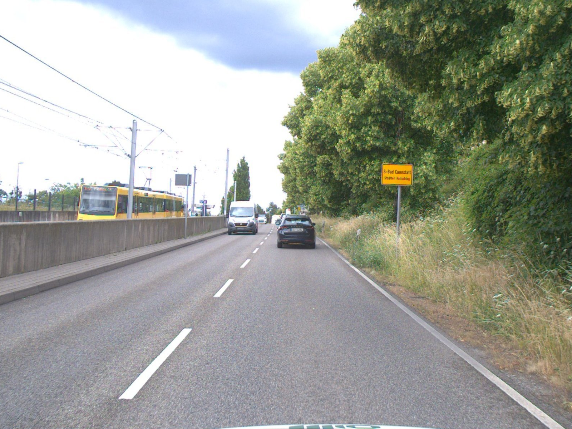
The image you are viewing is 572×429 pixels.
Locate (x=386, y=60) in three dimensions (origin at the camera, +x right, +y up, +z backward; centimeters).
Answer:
(172, 250, -977)

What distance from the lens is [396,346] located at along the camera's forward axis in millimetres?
6812

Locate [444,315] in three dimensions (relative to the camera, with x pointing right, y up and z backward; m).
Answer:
(2.53, -1.54, -9.14)

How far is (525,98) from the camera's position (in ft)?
22.9

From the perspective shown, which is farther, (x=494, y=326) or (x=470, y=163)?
(x=470, y=163)

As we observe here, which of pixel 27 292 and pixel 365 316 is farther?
pixel 27 292

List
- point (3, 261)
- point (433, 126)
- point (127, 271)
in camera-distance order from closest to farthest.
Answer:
point (433, 126) → point (3, 261) → point (127, 271)

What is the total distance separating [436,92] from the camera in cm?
1066

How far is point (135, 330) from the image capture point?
25.2 ft

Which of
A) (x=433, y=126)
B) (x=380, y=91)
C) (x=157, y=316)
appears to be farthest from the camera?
(x=380, y=91)

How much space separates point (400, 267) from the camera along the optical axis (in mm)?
15864

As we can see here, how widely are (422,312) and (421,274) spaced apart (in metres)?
3.50

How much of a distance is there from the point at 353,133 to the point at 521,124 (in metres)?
14.6

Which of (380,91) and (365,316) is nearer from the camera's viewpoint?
(365,316)

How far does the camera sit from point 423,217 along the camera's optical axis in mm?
21427

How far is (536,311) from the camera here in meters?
7.21

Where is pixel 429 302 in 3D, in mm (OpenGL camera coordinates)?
(2618, -1525, -10457)

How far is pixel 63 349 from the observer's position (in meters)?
6.55

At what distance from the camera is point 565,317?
21.0 ft

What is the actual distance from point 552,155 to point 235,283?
7.59 meters

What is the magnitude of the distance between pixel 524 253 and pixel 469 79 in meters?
3.71

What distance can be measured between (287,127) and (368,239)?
67.4ft

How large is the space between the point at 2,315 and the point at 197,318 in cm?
299
